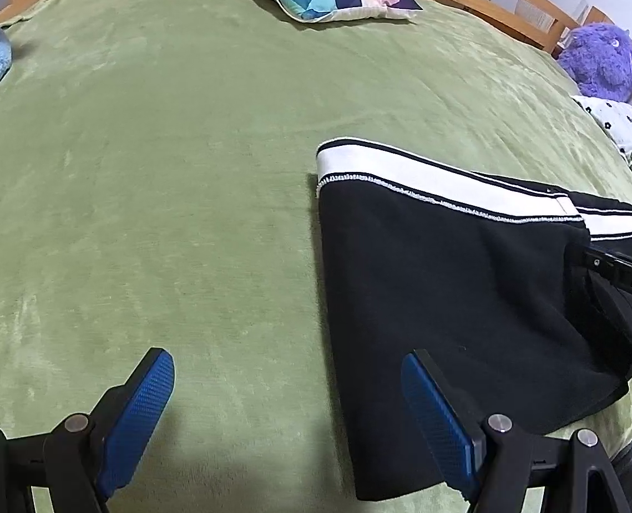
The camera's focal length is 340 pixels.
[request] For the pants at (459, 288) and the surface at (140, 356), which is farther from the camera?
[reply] the pants at (459, 288)
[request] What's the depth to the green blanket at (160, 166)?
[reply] 10.2 in
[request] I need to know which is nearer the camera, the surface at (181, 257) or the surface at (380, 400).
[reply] the surface at (380, 400)
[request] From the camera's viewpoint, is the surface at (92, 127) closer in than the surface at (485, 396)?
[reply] nope
